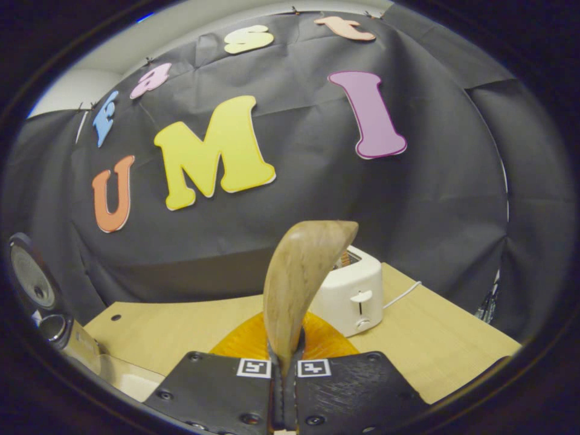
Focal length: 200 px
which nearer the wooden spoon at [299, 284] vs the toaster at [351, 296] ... the wooden spoon
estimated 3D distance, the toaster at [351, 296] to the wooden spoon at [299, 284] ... 26.3 cm
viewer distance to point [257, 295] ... 55.9 cm
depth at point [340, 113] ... 47.2 cm
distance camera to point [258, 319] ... 10.9 cm
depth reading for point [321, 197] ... 51.2 cm
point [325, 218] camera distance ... 52.2 cm
